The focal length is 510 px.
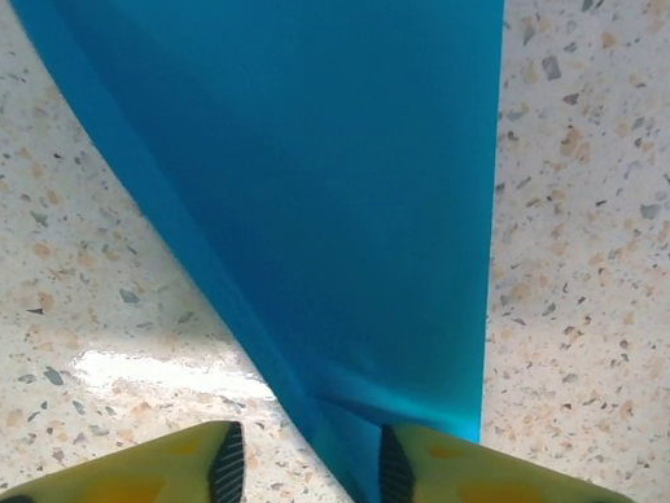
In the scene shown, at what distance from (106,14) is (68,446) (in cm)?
9.5

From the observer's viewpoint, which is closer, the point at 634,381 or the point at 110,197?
the point at 110,197

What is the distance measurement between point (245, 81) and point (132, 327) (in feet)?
0.188

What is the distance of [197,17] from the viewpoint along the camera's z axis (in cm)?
9.1

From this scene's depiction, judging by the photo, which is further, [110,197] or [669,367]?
[669,367]

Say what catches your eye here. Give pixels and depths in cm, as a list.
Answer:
- folded paper [331,170]: 10.3 cm

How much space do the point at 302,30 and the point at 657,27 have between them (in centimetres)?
7.0

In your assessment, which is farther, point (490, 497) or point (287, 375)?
point (287, 375)

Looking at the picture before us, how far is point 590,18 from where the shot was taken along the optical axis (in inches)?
3.96

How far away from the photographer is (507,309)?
0.388ft

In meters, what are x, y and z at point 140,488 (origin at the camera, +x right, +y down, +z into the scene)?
(-0.027, 0.033, 0.068)

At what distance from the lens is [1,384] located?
10.8 cm

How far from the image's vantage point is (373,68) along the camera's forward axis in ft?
0.322

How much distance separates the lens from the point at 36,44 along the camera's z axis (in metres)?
0.089

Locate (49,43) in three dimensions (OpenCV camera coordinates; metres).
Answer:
(-0.052, -0.038, 0.089)

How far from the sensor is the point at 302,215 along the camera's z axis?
10.5cm

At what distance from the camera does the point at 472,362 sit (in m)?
0.121

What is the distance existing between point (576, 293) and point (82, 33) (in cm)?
11.7
